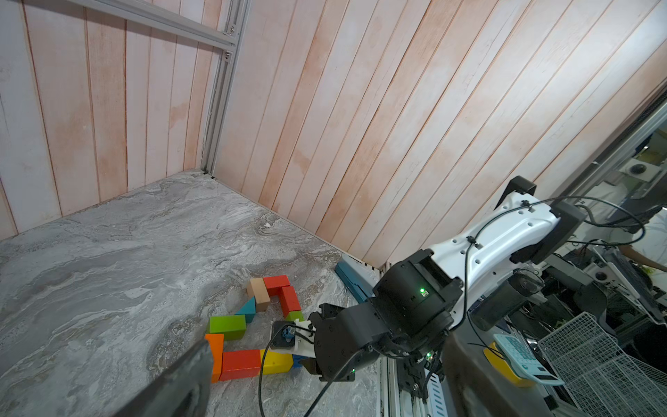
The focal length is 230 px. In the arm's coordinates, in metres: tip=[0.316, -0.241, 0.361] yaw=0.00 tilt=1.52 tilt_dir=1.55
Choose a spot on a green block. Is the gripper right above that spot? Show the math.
Green block: at (228, 325)
Going straight down, the gripper lands: below the image
Error right in the image ≈ -0.057 m
Error up in the image ≈ 0.205 m
Image right, in the arm's axes = (cos(yaw), sin(yaw)) = (cos(0.00), sin(0.00)) = (1.000, 0.000)
Image up, in the arm's axes = (-sin(yaw), cos(yaw)) = (0.000, 1.000)
Move = error right × image right + error up × image up = -0.057 × (1.000, 0.000) + 0.205 × (0.000, 1.000) = (-0.057, 0.205) m
Goal = tip + move = (0.316, -0.241) + (-0.057, 0.205) = (0.259, -0.036) m
Distance to move = √((-0.057)² + 0.205²) = 0.213 m
Lined up (within 0.02 m)? 0.213 ≥ 0.02, so no
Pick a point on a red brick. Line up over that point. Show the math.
Red brick: at (290, 304)
Going straight down, the gripper lands: below the image
Error right in the image ≈ 0.049 m
Error up in the image ≈ 0.284 m
Image right, in the arm's axes = (cos(yaw), sin(yaw)) = (cos(0.00), sin(0.00)) = (1.000, 0.000)
Image up, in the arm's axes = (-sin(yaw), cos(yaw)) = (0.000, 1.000)
Move = error right × image right + error up × image up = 0.049 × (1.000, 0.000) + 0.284 × (0.000, 1.000) = (0.049, 0.284) m
Goal = tip + move = (0.316, -0.241) + (0.049, 0.284) = (0.365, 0.043) m
Distance to move = √(0.049² + 0.284²) = 0.288 m
Lined up before the move (within 0.02 m)? 0.288 ≥ 0.02, so no
